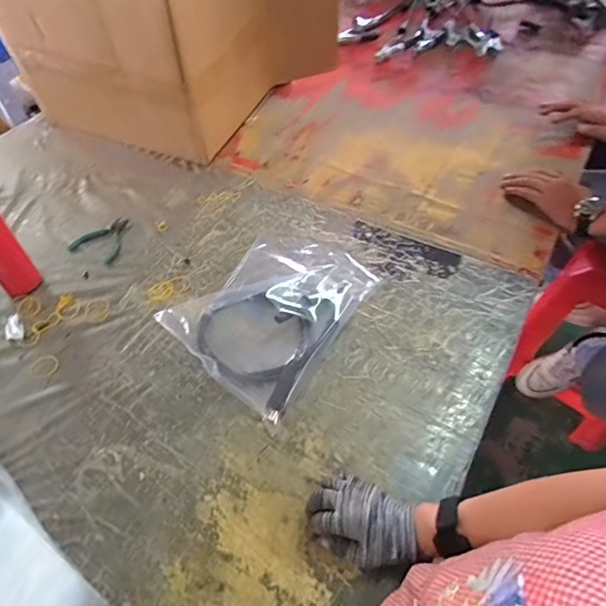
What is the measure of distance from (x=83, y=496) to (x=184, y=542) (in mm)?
147

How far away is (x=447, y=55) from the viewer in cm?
133.1

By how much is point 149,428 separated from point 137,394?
0.058 meters

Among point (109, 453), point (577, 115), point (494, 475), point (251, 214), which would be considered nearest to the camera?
point (109, 453)

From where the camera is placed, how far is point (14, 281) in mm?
713

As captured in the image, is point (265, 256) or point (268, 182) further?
point (268, 182)

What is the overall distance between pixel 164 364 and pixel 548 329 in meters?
1.025

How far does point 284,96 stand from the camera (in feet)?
4.107

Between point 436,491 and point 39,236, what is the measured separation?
2.683 feet

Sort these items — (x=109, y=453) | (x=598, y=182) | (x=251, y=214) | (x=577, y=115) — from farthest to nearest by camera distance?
(x=598, y=182)
(x=577, y=115)
(x=251, y=214)
(x=109, y=453)

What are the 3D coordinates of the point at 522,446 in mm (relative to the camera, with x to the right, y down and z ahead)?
(640, 425, 1353)

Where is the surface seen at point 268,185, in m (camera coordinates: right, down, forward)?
(-0.075, -0.245, 0.941)

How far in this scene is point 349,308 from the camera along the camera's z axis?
0.716 m

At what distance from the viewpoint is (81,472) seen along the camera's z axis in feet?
1.829

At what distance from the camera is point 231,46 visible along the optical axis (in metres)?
1.085

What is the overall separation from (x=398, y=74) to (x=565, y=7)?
23.62 inches

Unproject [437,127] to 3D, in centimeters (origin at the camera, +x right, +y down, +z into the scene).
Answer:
(29.9, -39.4, 105.5)

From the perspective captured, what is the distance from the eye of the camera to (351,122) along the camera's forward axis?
1.031 metres

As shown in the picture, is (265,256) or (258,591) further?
(265,256)

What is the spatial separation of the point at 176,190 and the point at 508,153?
2.346 feet

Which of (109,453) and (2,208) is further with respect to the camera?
(2,208)

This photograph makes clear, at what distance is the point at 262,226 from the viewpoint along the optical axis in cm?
86.3

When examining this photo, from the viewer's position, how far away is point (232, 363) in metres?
0.650
